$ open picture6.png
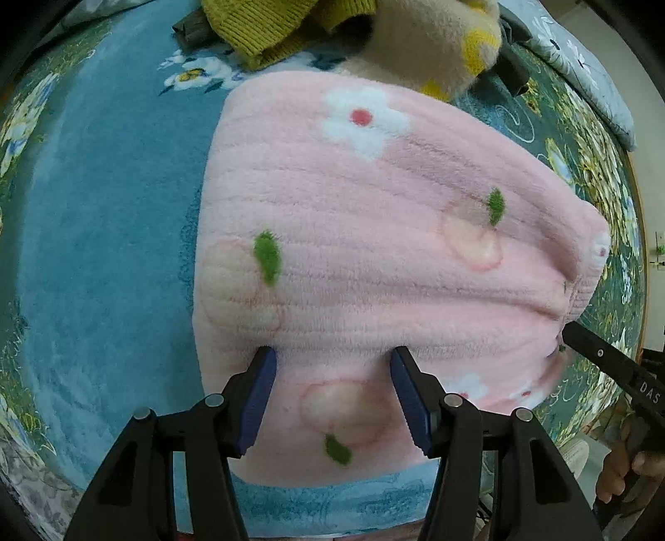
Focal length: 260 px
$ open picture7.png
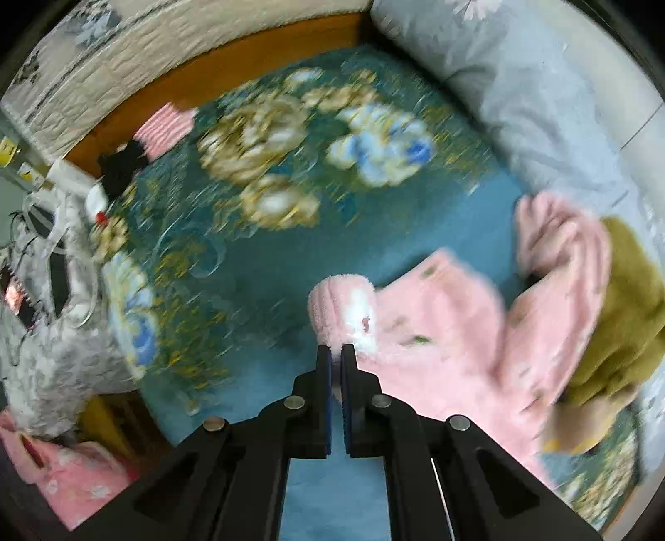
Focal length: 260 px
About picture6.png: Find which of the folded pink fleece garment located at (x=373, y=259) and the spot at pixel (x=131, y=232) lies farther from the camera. spot at pixel (x=131, y=232)
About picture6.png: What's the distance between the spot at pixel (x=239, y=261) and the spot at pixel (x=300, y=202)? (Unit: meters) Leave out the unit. 0.035
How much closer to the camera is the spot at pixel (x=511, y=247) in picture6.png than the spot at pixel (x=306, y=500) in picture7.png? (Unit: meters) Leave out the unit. 0.136
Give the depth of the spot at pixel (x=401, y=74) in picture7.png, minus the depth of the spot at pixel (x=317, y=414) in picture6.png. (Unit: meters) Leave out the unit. 0.343
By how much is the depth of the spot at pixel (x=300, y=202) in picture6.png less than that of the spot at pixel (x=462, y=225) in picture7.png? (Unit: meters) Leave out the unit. 0.267
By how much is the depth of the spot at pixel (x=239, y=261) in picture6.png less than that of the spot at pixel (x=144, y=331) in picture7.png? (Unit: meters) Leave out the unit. 0.214
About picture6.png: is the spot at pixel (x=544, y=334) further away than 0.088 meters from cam Yep.
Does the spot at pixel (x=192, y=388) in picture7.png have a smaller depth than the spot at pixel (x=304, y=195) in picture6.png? Nope.
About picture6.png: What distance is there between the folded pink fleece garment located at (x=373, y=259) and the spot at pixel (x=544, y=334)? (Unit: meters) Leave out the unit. 0.139
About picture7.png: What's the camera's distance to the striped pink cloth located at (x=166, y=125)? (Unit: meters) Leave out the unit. 0.379
